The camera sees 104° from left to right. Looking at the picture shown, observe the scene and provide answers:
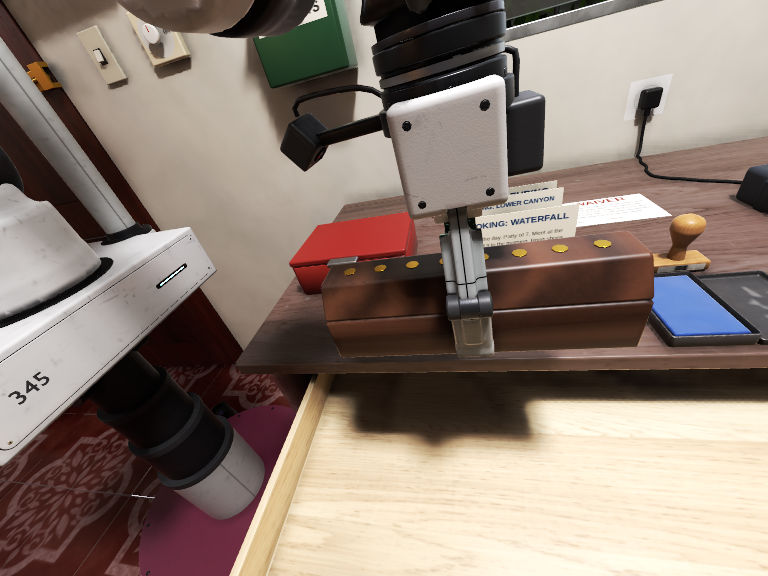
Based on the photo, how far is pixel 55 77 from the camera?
865 mm

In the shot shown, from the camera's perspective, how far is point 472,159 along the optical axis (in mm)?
142

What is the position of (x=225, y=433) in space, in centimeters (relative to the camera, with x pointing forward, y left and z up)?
(71.5, 37.4, -34.4)

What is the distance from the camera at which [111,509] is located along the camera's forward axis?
3.602 feet

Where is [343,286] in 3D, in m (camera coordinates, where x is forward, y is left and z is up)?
(0.229, 0.031, 0.001)

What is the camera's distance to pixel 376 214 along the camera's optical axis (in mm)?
799

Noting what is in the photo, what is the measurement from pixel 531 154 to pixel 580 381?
0.38 metres

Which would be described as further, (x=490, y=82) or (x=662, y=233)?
(x=662, y=233)

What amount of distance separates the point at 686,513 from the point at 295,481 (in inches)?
16.09

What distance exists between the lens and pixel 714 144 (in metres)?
0.72

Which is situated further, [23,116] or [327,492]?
[23,116]

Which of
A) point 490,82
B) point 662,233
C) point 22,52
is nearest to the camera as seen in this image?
point 490,82

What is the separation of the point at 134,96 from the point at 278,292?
0.73 metres

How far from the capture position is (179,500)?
2.640 feet

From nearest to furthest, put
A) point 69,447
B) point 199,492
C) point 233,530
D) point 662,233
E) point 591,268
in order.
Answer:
point 591,268
point 662,233
point 199,492
point 233,530
point 69,447

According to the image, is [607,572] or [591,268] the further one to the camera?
[607,572]

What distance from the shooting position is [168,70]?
0.81m

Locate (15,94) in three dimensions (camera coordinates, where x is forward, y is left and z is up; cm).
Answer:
(45.9, 55.8, 29.3)

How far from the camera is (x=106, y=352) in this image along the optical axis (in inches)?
16.31

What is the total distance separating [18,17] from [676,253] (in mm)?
1536

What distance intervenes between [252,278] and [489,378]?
3.390ft

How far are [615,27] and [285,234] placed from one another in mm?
997

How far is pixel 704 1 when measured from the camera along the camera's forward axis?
0.59 m
